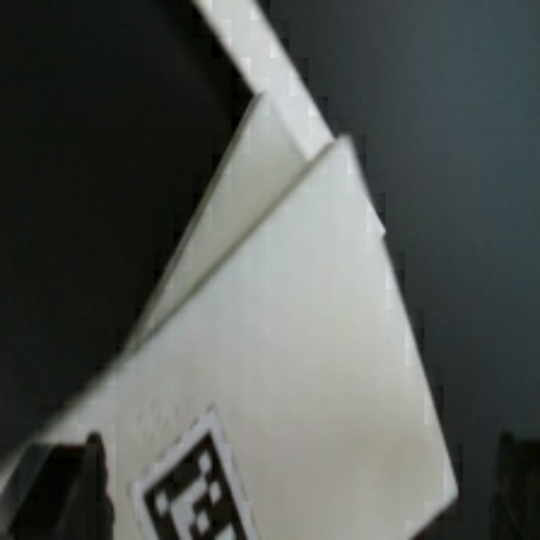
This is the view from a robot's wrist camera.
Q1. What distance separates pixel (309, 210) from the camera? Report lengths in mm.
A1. Around 90 millimeters.

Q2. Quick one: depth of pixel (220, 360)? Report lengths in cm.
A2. About 9 centimeters.

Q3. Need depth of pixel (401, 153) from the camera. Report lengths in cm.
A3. 26 centimeters from the camera.

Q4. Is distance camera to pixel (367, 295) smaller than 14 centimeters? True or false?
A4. True.

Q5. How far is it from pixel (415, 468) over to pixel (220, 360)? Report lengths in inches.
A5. They're about 2 inches apart.

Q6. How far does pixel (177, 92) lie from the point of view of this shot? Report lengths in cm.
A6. It's about 25 centimeters away.

